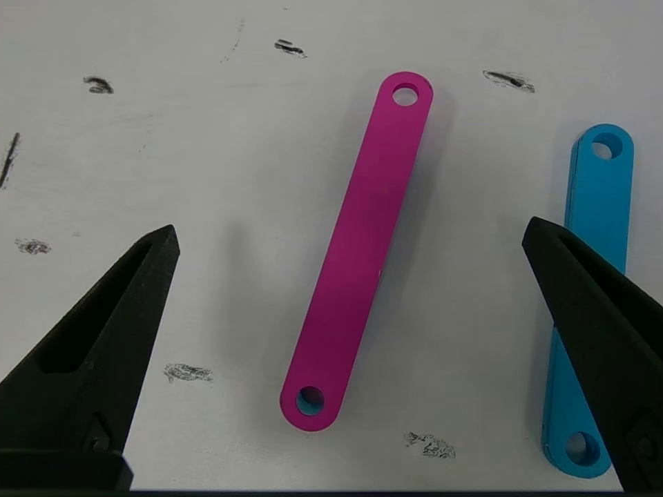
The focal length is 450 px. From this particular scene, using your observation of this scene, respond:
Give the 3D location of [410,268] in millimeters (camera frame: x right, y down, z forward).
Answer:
(28, 7, 163)

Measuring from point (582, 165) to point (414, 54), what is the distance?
0.08 m

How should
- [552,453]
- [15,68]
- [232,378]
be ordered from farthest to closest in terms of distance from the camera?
[15,68] → [232,378] → [552,453]

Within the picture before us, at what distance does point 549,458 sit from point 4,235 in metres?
0.22

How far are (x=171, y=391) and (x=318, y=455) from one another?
57 mm

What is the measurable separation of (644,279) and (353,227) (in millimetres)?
100

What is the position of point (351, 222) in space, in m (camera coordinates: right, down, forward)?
(0.007, -0.009, 0.158)

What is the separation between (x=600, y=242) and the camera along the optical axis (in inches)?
5.99

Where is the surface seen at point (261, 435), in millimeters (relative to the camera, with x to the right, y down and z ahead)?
(-24, 65, 153)

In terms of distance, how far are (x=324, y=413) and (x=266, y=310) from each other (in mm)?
43

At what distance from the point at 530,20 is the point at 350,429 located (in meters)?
0.17

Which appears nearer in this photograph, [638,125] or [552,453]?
[552,453]

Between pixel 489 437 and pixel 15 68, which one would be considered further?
pixel 15 68

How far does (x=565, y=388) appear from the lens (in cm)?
14.2

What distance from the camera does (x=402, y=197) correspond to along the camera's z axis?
0.517 ft

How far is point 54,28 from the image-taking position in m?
0.20

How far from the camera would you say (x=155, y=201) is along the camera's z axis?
0.585 feet

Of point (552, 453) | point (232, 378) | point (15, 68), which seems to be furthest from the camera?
point (15, 68)

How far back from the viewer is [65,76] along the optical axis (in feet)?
0.65

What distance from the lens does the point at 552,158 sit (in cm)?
16.8

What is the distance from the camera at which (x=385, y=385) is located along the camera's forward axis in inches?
6.06

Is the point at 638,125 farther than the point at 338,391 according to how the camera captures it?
Yes

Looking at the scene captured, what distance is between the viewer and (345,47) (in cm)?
18.8
